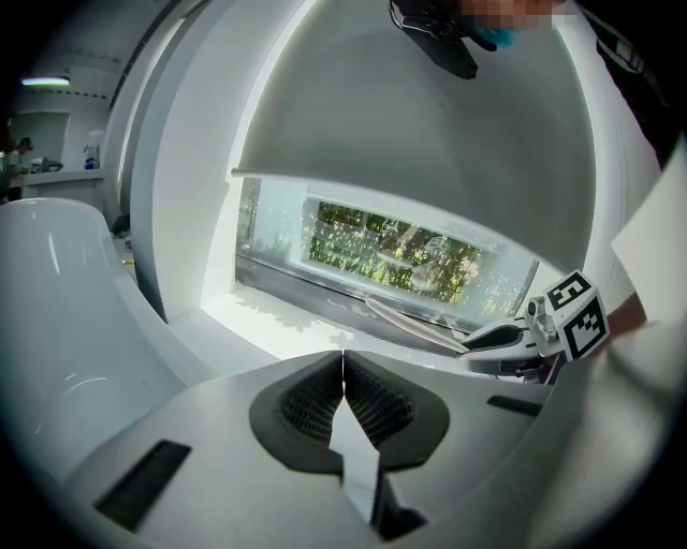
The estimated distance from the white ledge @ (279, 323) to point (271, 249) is 41.6 cm.
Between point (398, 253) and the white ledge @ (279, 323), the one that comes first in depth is the white ledge @ (279, 323).
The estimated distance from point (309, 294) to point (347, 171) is 30.8 cm.
